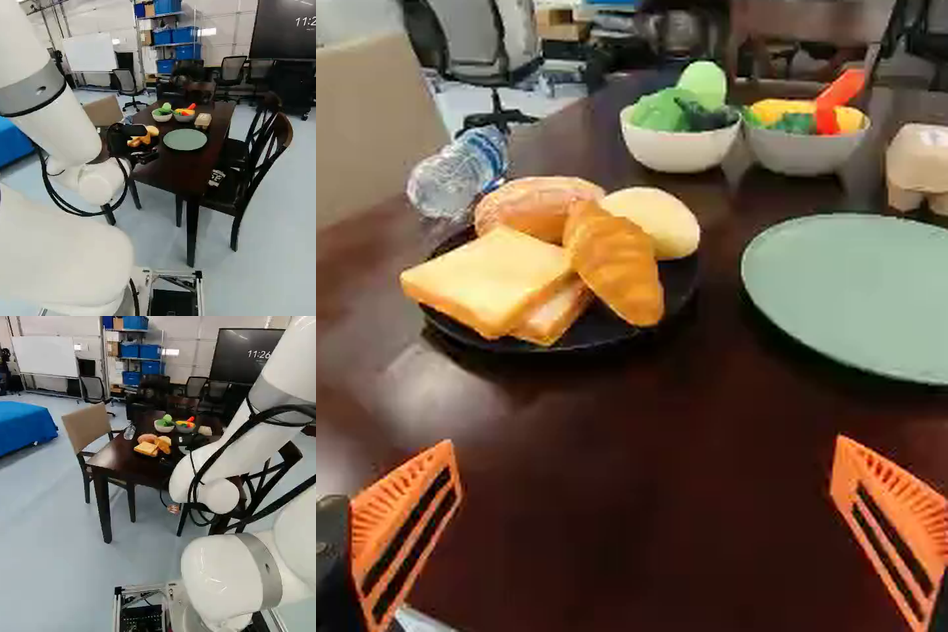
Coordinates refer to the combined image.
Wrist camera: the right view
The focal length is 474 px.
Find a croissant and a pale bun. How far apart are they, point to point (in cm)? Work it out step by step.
Croissant: pixel (619, 265), depth: about 35.5 cm
Pale bun: pixel (660, 219), depth: about 43.5 cm
Offset across the image: about 6.4 cm
Depth offset = 43.5 - 35.5 = 8.0 cm
Straight-line distance = sqrt(offset across the image^2 + depth offset^2) = sqrt(6.4^2 + 8.0^2) = 10.2 cm
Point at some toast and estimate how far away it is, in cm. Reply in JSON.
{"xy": [490, 277], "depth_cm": 37.5}
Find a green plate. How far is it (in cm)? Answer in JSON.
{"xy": [905, 295], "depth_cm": 41.0}
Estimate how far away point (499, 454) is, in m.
0.293
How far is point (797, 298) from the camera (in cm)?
40.3
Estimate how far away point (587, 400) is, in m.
0.328
